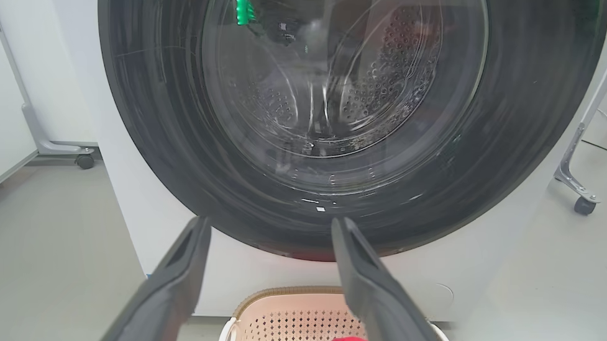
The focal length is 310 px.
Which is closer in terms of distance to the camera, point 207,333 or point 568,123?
point 568,123

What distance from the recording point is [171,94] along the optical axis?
31.6cm

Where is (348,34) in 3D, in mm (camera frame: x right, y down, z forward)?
(48, -147, 333)

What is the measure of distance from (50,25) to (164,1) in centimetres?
84.5

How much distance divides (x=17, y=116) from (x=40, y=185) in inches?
9.13

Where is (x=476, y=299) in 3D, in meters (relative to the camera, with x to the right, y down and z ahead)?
(0.283, 0.213, 0.513)

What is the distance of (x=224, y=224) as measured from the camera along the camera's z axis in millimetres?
375

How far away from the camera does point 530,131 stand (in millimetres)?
314

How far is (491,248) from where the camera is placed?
0.45 m

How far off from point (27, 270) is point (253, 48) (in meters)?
0.72

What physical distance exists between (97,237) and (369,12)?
775mm

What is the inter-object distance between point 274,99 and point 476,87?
22.0cm

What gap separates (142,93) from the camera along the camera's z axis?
290mm

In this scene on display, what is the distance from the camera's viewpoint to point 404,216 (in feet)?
1.21

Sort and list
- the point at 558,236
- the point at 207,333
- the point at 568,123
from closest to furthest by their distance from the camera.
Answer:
1. the point at 568,123
2. the point at 207,333
3. the point at 558,236

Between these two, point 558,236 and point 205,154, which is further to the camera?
point 558,236

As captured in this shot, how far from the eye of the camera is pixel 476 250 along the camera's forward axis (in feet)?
1.48

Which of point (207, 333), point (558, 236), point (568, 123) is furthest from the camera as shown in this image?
point (558, 236)

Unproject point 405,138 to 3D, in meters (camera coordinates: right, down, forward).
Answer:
(0.127, -0.039, 0.391)

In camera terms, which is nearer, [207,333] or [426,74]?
[426,74]

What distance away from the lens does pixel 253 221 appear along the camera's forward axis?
37.5cm

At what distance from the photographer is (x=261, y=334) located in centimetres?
45.9

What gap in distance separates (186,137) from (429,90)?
282 mm
